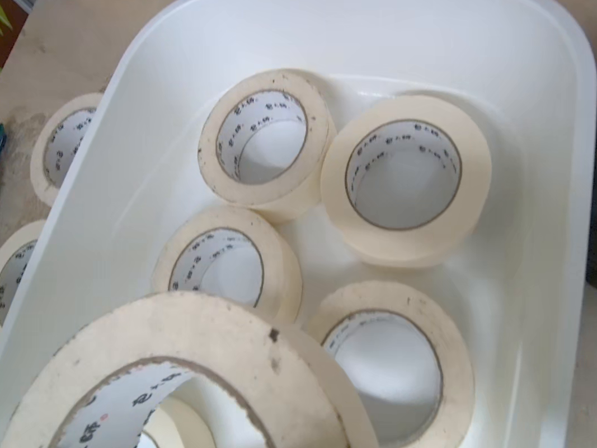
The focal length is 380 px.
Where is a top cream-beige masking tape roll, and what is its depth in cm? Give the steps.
Position in the image: (275, 102)
Edges: (250, 208), (281, 70)
Apparent size = sqrt((281 - 250)**2 + (208 - 70)**2) = 141 px
True size ~ 11.4 cm
Distance = focal length * true size / apparent size = 380 * 11.4 / 141 = 30.7 cm
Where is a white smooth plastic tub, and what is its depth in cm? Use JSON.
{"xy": [476, 42], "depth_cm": 25.2}
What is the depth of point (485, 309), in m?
0.258
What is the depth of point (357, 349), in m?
0.277
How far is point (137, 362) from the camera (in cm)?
10.9
